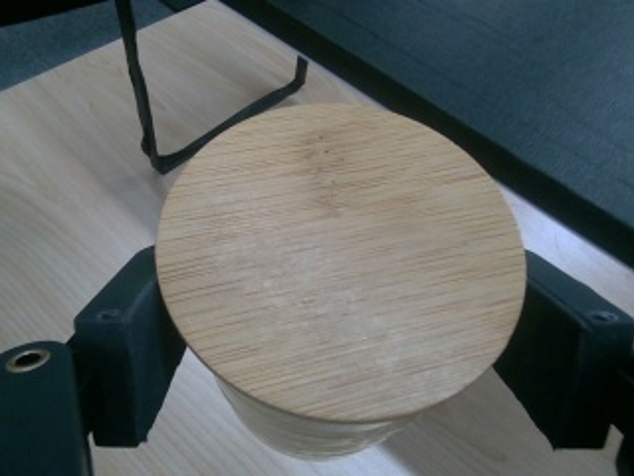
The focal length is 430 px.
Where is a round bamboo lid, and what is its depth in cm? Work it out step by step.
Pixel: (341, 260)
Opposite edges: (252, 119), (428, 406)
Size in pixels = √((428 - 252)² + (406 - 119)²) = 337 px
Real size ≈ 6.4 cm
Distance = focal length × real size / size in pixels = 430 × 6.4 / 337 = 8.2 cm
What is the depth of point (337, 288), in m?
0.07
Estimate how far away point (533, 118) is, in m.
0.16
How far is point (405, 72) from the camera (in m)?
0.17
